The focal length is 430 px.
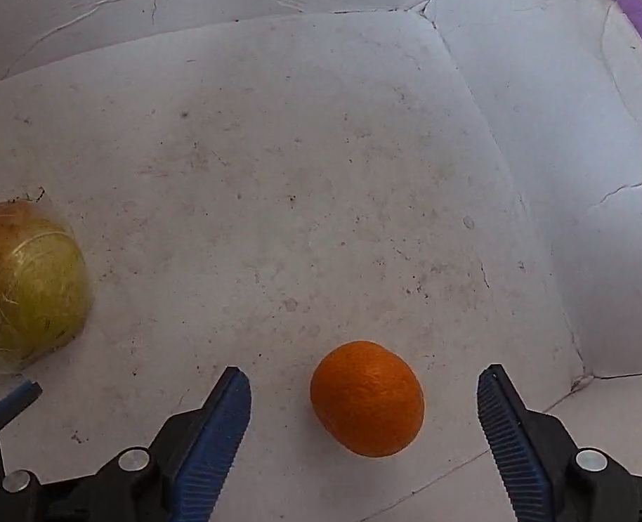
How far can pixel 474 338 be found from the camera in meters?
0.19

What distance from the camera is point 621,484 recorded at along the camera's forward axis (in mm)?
57

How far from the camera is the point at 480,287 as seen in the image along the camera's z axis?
0.20 metres

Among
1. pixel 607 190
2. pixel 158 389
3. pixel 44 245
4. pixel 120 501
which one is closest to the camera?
pixel 120 501

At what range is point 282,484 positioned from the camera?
0.15 m

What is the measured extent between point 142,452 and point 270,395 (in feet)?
0.28

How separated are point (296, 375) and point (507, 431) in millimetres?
95

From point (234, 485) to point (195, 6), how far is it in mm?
214

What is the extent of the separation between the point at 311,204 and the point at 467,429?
12.2 centimetres

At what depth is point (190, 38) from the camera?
0.19 m

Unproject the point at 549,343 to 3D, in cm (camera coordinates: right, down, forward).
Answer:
(11.7, 4.3, 19.8)

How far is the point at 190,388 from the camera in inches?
6.05

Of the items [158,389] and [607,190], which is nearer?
[158,389]

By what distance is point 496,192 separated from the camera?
0.21 meters

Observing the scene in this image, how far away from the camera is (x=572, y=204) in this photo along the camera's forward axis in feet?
0.62

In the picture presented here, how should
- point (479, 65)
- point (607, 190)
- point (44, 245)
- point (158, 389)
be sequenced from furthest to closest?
point (479, 65)
point (607, 190)
point (158, 389)
point (44, 245)

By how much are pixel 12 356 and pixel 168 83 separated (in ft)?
0.44

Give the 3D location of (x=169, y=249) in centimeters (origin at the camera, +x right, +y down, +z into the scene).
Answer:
(-6.0, -0.5, 16.5)

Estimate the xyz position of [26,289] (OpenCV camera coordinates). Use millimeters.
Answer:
(-98, 9, 119)

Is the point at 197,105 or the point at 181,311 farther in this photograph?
the point at 197,105

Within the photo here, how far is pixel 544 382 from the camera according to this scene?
0.19 meters

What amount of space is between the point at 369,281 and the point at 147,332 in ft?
0.31

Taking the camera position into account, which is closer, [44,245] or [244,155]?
[44,245]
